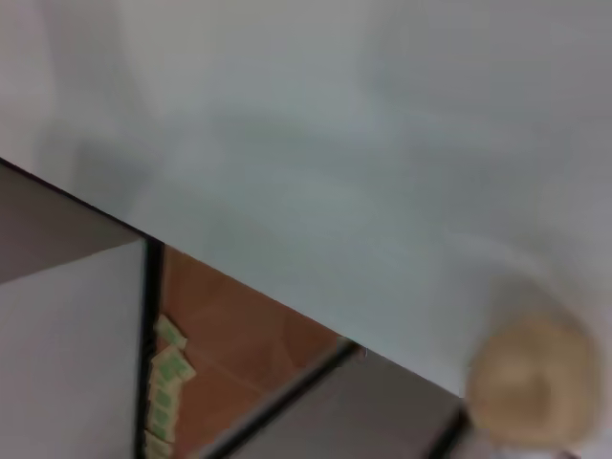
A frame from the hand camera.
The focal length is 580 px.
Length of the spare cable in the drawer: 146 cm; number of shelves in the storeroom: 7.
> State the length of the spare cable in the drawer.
146 cm
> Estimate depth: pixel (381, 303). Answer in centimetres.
around 31.8 cm
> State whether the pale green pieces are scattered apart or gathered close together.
They are gathered close together in an uneven line.
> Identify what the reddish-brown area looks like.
It looks like a tiled floor.
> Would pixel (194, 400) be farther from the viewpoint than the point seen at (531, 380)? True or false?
true
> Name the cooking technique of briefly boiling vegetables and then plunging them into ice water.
Blanching
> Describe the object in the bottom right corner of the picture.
It is a blurry, tan, roundish object with a darker spot near its middle.
